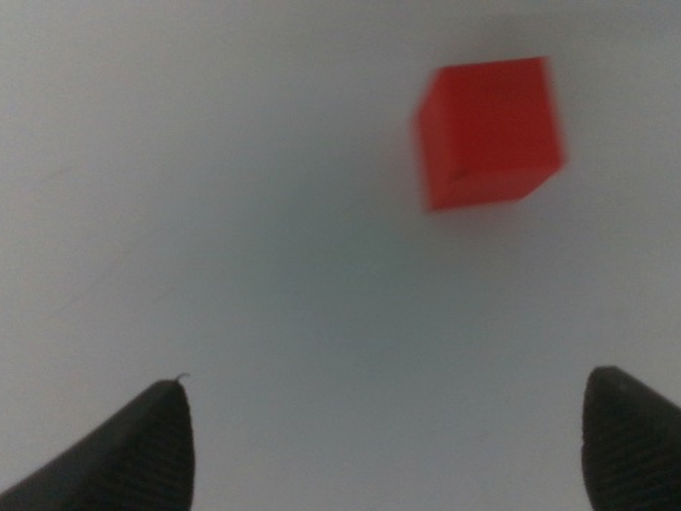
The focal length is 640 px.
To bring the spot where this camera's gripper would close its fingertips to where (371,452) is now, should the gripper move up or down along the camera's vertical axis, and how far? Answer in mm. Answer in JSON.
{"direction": "down", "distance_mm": 59}

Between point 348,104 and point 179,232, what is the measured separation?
0.107 metres

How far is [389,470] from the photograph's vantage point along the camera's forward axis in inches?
11.51

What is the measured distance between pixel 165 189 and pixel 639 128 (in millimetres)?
256

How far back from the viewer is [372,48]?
339mm

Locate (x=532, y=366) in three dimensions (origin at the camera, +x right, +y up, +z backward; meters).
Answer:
(0.096, -0.056, -0.318)

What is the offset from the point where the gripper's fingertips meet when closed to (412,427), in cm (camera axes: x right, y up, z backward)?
(2.5, -5.0, -18.4)

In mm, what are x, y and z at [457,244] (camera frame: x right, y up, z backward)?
(60, 5, -326)

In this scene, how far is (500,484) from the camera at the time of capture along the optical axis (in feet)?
0.982

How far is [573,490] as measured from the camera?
0.996ft

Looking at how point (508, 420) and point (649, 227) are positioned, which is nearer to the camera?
point (508, 420)

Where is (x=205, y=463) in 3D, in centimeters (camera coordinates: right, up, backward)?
(-5.9, -9.1, -28.6)

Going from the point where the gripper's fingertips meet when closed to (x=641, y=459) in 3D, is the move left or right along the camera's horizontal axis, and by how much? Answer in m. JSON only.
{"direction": "right", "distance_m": 0.036}

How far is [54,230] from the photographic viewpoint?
300 mm

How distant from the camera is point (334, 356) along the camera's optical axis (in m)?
0.302

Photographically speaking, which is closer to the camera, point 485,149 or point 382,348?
point 485,149

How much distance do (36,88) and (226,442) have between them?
0.189 metres

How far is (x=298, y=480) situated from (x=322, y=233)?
11.5 centimetres

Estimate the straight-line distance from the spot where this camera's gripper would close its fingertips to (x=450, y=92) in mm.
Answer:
181

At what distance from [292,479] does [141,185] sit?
0.501ft

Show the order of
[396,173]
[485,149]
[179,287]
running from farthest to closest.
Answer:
[396,173] → [179,287] → [485,149]

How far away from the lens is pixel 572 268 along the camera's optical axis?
331 millimetres

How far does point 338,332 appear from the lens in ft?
1.000

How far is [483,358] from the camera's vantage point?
0.317 meters

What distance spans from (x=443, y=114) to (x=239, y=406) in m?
0.157

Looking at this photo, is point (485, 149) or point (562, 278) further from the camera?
point (562, 278)

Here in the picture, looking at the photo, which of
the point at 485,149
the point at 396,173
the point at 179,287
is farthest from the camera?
the point at 396,173
